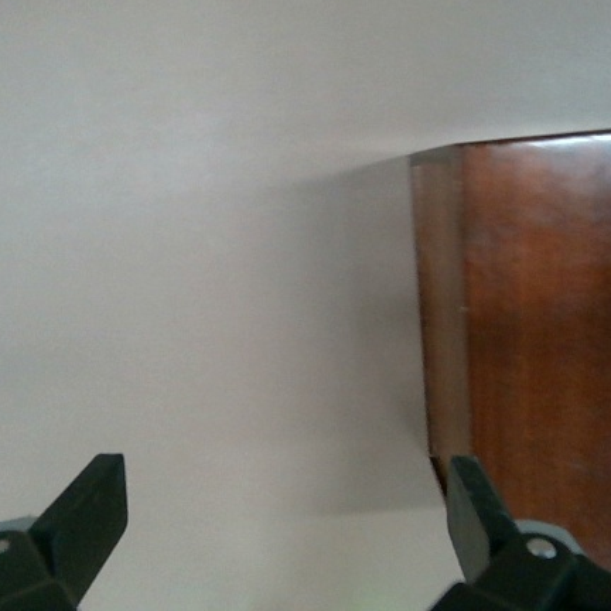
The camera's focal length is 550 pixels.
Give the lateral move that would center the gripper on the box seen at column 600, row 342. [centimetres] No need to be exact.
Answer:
Approximately 21 cm to the right.
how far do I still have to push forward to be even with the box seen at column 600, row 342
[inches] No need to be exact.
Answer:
9 in along the approach axis.
